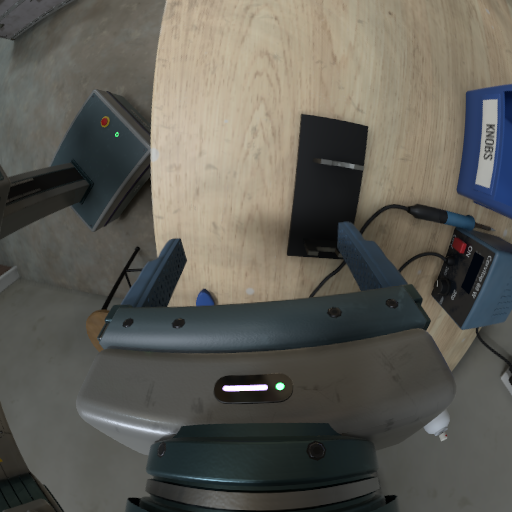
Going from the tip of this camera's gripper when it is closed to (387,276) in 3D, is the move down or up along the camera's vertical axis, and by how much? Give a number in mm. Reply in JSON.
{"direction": "down", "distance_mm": 19}

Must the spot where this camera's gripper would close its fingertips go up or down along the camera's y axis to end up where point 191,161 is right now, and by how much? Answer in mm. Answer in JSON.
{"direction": "up", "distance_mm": 87}

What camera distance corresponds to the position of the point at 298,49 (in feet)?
0.550

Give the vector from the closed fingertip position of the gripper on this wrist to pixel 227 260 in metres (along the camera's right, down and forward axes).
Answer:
(-0.035, 0.015, 0.105)

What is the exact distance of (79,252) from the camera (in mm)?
1260

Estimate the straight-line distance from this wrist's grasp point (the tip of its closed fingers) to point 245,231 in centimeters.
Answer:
9.2

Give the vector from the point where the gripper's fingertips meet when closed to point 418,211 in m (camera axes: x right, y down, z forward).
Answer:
(0.181, -0.040, 0.055)

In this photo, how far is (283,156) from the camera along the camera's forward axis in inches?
8.58

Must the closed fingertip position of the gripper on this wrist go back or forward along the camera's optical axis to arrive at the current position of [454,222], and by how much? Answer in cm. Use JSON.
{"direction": "forward", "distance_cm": 5.6}

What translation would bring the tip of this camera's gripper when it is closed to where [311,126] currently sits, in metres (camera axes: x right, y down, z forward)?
(0.051, -0.115, 0.035)

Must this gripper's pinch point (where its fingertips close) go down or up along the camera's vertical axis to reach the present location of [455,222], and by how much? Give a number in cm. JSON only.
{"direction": "up", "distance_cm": 3.2}

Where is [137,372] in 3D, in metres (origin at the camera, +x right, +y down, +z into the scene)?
(-0.034, 0.033, 0.055)

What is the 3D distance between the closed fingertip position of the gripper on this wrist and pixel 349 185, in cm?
12.7

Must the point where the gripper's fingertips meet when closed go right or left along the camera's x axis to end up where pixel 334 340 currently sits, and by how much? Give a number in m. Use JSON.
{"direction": "right", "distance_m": 0.019}

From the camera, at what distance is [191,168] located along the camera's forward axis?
0.737 feet

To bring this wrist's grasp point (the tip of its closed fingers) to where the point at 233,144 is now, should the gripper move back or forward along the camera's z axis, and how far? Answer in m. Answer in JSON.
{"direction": "forward", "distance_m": 0.050}

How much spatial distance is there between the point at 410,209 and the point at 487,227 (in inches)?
6.48

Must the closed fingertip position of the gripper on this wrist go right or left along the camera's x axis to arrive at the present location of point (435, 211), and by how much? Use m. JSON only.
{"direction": "right", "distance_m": 0.208}
